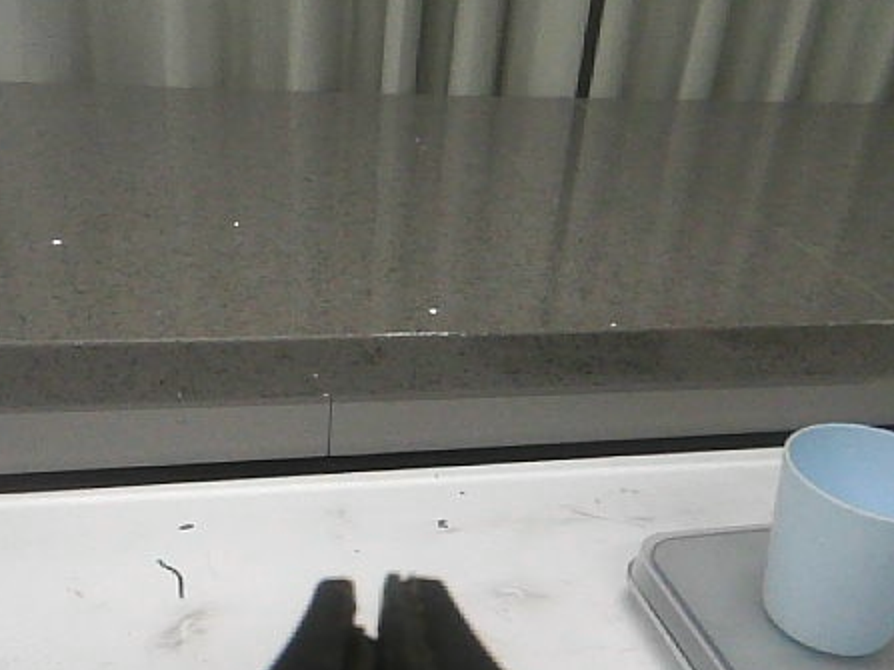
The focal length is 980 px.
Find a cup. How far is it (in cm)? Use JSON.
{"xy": [853, 535], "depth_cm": 39.3}
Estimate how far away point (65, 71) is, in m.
1.067
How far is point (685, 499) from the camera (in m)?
0.604
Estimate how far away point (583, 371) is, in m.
0.601
